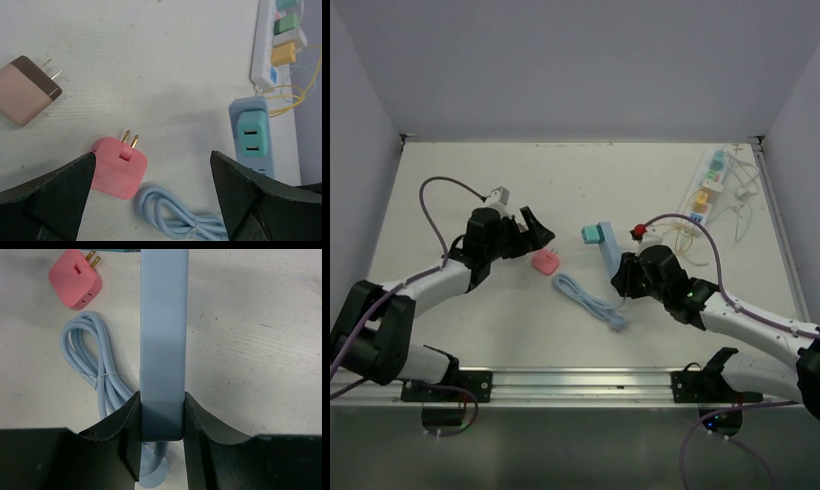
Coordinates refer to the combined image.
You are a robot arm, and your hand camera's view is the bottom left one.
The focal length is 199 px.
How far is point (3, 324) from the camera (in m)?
0.31
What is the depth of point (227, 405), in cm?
20.1
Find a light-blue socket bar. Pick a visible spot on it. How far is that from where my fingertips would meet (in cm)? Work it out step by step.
Where the fingertips would meet: pixel (163, 396), depth ≈ 14.9 cm
Light-blue socket bar: pixel (163, 324), depth ≈ 11.2 cm
Ahead = object depth − fingertip depth = 11.2 − 14.9 = -3.7 cm
Right of the fingertips ≈ 0.1 cm
Down from the fingertips ≈ -4.5 cm
Straight-line distance = √(ahead² + right² + down²) = √((-3.7)² + 0.1² + (-4.5)²) = 5.8 cm
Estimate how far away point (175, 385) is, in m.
0.12
